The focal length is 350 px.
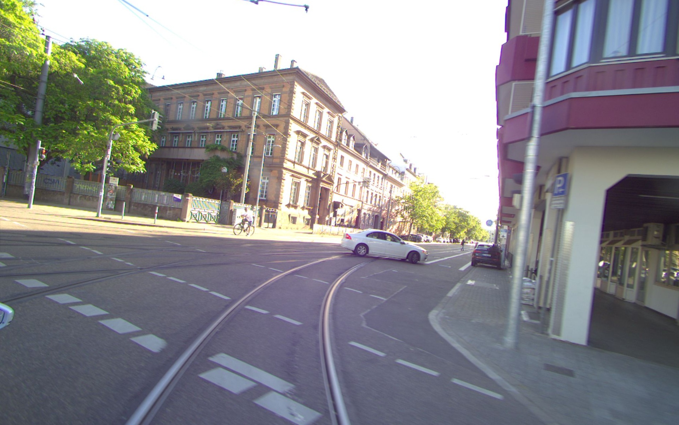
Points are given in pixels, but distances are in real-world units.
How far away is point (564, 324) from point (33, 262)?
32.6 feet

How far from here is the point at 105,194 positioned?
929 inches

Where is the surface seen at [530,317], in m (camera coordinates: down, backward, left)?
(2.08, -7.91, -4.29)

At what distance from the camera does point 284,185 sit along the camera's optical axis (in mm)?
35387

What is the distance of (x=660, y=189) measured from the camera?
662 cm

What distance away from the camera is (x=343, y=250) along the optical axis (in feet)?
65.1

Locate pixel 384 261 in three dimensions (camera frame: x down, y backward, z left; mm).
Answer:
(1842, -16805, -2118)

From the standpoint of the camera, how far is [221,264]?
935cm

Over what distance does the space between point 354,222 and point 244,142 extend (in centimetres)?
2179

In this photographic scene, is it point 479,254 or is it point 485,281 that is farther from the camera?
point 479,254

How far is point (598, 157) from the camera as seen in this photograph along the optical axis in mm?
6196

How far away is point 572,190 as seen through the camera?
6.44m

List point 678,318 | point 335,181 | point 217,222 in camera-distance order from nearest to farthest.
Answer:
1. point 678,318
2. point 217,222
3. point 335,181

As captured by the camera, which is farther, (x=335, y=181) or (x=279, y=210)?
(x=335, y=181)

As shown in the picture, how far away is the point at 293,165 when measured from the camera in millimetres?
36453

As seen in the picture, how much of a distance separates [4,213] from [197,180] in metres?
20.3

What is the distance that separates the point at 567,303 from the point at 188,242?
11.9 metres

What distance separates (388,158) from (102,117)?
47895mm

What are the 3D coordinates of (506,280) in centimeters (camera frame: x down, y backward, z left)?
(262, -1638, -779)

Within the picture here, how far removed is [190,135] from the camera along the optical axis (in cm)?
4332

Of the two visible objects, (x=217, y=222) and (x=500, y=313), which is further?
(x=217, y=222)

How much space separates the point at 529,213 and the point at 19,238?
11726 mm

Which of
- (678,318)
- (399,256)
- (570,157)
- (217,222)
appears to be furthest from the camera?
(217,222)
